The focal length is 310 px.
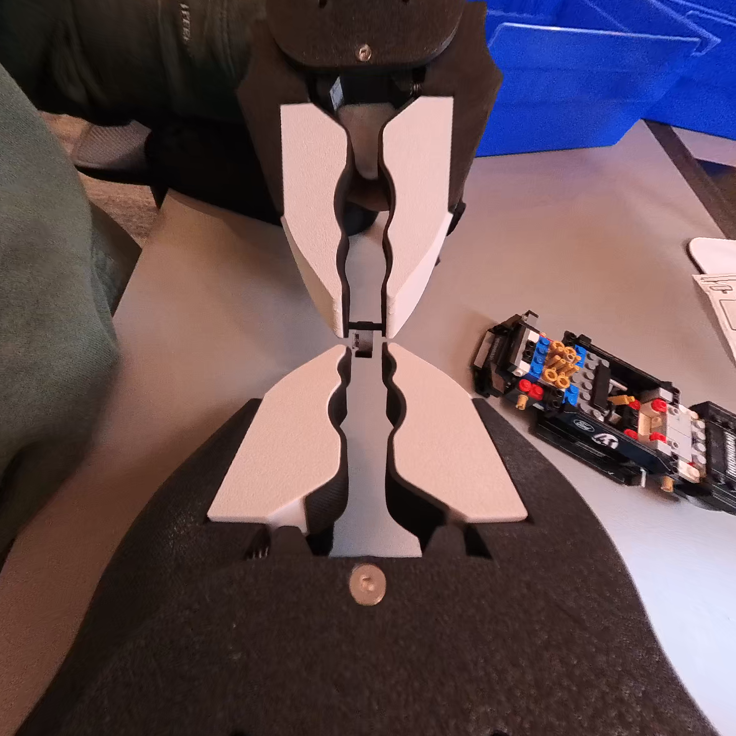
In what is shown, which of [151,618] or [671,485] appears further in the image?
[671,485]

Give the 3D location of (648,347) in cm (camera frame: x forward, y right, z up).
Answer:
(24.7, 22.4, 1.7)

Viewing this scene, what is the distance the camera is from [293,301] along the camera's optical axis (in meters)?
0.21

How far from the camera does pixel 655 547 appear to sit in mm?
177

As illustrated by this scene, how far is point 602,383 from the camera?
188mm

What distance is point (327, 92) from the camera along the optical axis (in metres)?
0.12

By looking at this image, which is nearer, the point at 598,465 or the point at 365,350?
the point at 365,350

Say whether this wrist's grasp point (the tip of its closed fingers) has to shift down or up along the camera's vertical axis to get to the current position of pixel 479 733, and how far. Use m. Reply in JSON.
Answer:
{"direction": "down", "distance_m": 0.052}

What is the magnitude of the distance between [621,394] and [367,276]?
19.3 cm

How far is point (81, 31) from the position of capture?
0.668 ft

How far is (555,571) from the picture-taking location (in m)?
0.06

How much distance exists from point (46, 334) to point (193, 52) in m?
0.21

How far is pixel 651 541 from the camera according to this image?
7.01 inches

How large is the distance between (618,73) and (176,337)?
1.465 ft

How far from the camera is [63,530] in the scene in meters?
0.14

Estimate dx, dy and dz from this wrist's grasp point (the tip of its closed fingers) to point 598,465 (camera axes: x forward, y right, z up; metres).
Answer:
(0.044, 0.141, -0.068)

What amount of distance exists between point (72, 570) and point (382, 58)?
23.7 centimetres

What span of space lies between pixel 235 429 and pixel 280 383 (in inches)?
0.87

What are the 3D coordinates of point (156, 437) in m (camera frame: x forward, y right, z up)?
(0.158, -0.108, -0.036)

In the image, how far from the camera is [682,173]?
1.299 ft

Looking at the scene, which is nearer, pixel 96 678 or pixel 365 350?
pixel 96 678

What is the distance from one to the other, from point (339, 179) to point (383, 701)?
0.14 meters

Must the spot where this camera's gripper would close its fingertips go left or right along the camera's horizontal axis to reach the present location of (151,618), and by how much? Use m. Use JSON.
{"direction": "left", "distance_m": 0.034}

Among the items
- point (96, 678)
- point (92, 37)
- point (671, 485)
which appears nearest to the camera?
point (96, 678)

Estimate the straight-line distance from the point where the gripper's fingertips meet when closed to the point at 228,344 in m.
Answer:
0.10

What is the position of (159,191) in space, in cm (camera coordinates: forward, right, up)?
(28.2, -19.1, 16.2)

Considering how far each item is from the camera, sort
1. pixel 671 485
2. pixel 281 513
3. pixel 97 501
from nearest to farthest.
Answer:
pixel 281 513 < pixel 97 501 < pixel 671 485
